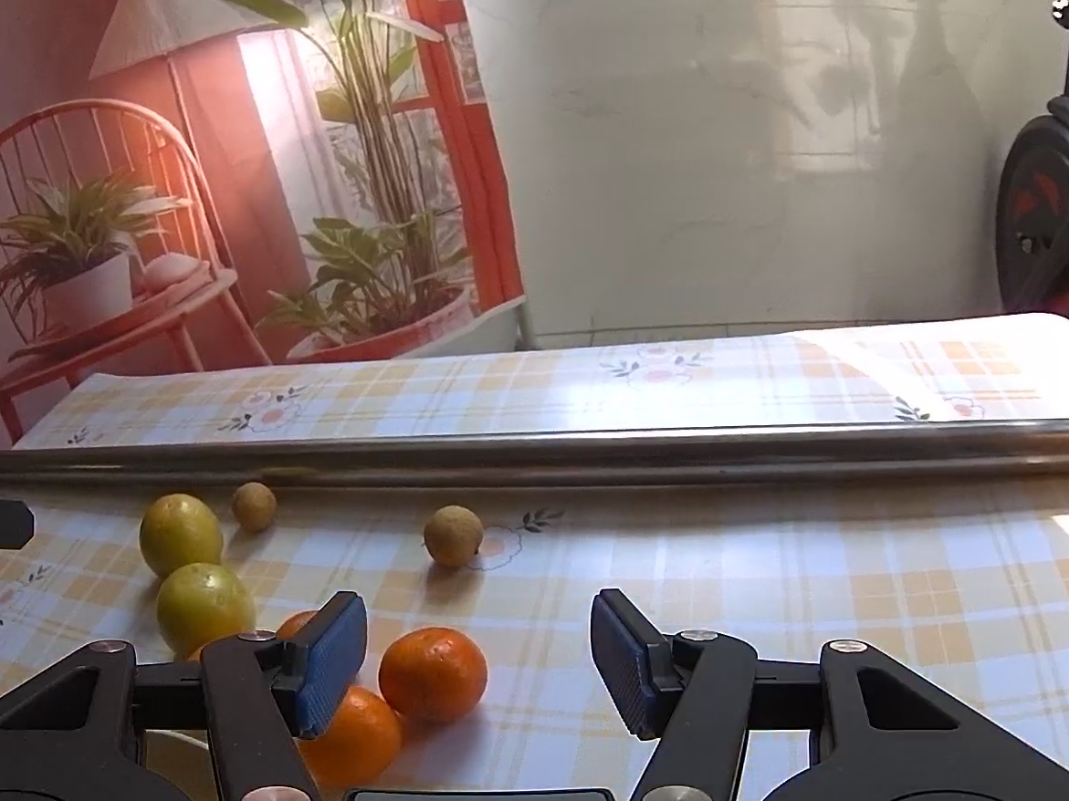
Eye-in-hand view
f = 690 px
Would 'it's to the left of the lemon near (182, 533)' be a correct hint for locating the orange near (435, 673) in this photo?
no

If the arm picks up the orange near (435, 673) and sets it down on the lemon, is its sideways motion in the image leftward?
yes

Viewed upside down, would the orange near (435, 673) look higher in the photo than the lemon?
yes

